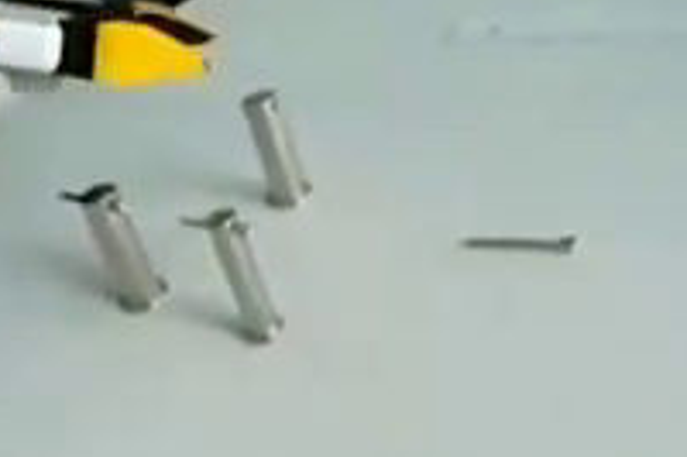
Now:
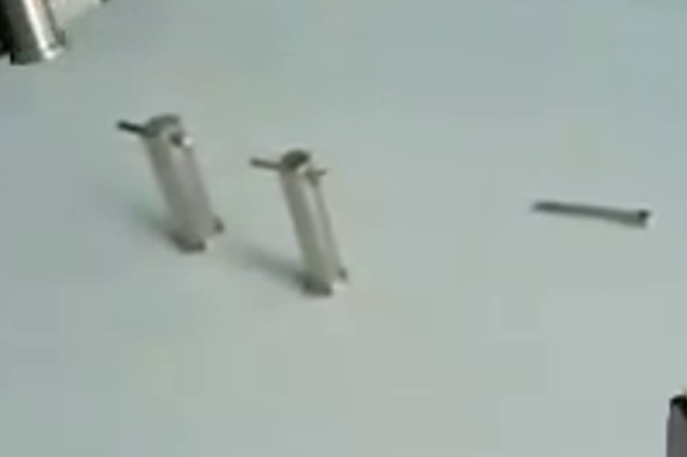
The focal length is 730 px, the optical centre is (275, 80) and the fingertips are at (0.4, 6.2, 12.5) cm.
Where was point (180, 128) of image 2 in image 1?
[117, 195]
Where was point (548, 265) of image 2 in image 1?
[484, 300]
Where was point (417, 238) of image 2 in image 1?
[352, 284]
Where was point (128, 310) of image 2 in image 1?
[77, 371]
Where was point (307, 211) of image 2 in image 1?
[238, 264]
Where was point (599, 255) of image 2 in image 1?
[535, 286]
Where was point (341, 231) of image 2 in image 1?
[271, 281]
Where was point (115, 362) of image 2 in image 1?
[66, 419]
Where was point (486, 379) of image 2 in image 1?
[423, 413]
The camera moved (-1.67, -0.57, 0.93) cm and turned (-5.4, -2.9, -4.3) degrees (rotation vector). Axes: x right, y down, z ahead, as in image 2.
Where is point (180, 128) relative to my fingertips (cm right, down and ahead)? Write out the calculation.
Match in image 1: (117, 195)
Lens distortion: too large to triangulate
Depth ≈ 32.4 cm
Right of the camera = (x - centre x) · depth / focal length = (180 - 275) · 32.4 / 730 = -4.2 cm
Down from the camera = (y - centre y) · depth / focal length = (128 - 80) · 32.4 / 730 = 2.1 cm
From the fingertips = (right, down, depth) - fingertips = (-4.2, 2.1, 32.4) - (0.4, 6.2, 12.5) = (-4.6, -4.1, 19.9) cm
Between the fingers? no
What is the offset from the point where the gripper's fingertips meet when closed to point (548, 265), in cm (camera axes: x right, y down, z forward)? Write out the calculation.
Match in image 1: (484, 300)
Lens distortion: too large to triangulate
Depth ≈ 27.4 cm
Right of the camera ≈ 11.0 cm
Down from the camera ≈ 7.5 cm
From the fingertips = (right, down, depth) - fingertips = (11.0, 7.5, 27.4) - (0.4, 6.2, 12.5) = (10.6, 1.3, 14.9) cm
Between the fingers? no
